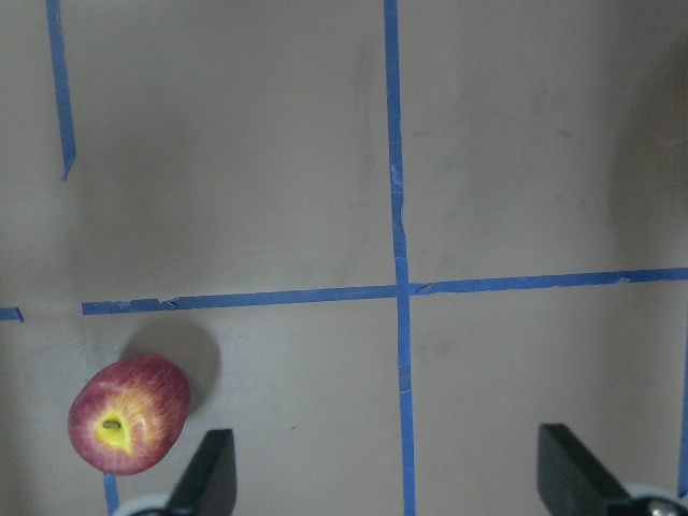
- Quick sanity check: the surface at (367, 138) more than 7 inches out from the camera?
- Yes.
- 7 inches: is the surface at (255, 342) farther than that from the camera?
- Yes.
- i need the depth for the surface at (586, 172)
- ~15.1 inches.
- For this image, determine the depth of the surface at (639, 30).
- ~14.6 inches.
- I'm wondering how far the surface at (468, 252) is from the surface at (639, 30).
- ~8.1 inches.
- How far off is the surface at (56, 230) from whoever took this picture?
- ~14.9 inches.
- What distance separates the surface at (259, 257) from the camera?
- ~15.2 inches.
